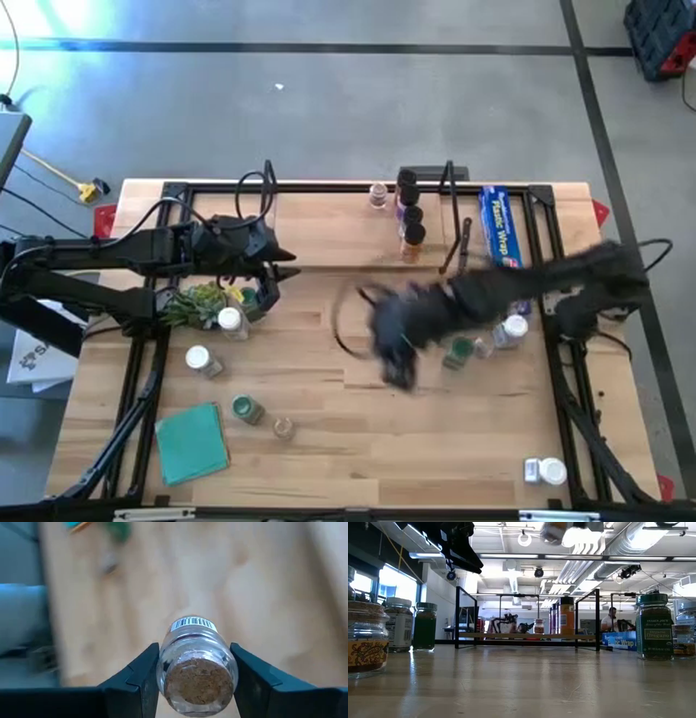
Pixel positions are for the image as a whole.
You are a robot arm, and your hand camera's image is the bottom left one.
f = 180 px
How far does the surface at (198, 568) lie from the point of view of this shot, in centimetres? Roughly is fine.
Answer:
The camera is 34 centimetres from the surface at (198, 568).
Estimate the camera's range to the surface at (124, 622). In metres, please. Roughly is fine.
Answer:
Approximately 0.34 metres.
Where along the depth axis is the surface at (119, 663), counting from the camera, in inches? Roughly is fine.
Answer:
Estimated at 13 inches.
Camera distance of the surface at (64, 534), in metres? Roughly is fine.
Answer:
Somewhere near 0.38 metres.
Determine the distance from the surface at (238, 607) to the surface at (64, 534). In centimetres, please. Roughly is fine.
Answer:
About 40 centimetres.
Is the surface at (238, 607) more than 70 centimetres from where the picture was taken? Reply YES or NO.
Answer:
NO
